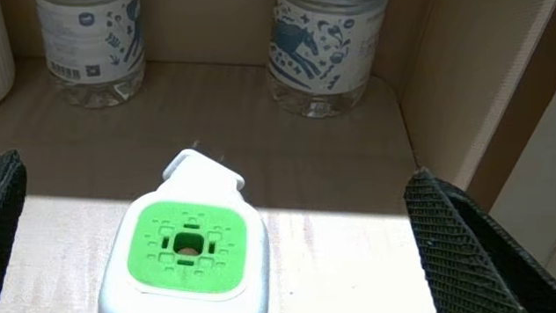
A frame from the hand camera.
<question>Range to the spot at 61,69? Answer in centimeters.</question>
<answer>37.6 centimetres</answer>
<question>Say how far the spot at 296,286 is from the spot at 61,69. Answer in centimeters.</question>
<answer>21.7 centimetres</answer>
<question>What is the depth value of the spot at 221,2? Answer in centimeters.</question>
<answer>42.7 centimetres</answer>
